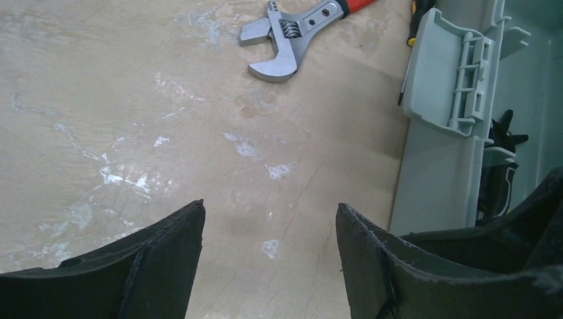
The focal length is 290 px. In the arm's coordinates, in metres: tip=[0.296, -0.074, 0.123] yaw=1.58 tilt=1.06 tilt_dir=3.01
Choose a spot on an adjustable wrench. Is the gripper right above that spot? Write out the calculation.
Adjustable wrench: pixel (290, 29)
Where the gripper would land: (245, 213)
Offset right in the image ≈ 0.036 m
Offset up in the image ≈ 0.178 m
Image right, in the arm's axes = (cos(yaw), sin(yaw)) = (cos(1.58), sin(1.58)) = (-0.009, 1.000)
Image up, in the arm's axes = (-sin(yaw), cos(yaw)) = (-1.000, -0.009)
Move = offset right × image right + offset up × image up = 0.036 × (-0.009, 1.000) + 0.178 × (-1.000, -0.009) = (-0.178, 0.034) m
Target = tip + move = (0.296, -0.074) + (-0.178, 0.034) = (0.118, -0.040) m
Length of the move = √((-0.178)² + 0.034²) = 0.181 m
Lined up (within 0.02 m)? 0.181 ≥ 0.02, so no
